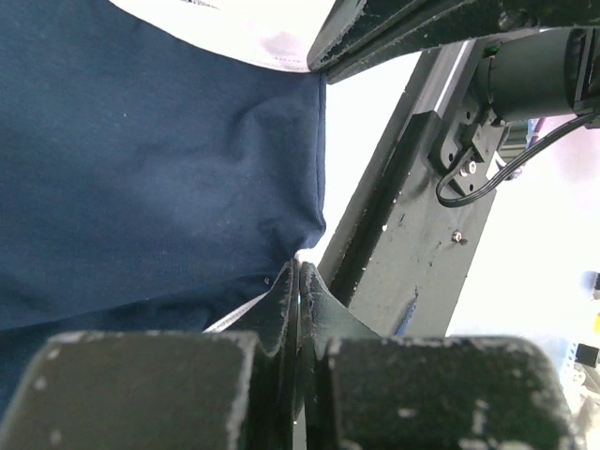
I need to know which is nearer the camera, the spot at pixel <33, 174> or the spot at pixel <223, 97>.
the spot at pixel <33, 174>
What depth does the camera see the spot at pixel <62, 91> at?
0.120 m
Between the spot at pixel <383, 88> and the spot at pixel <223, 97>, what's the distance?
0.125 m
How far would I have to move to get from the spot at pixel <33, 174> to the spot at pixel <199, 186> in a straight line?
0.056 m
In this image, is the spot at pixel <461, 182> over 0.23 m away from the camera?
yes
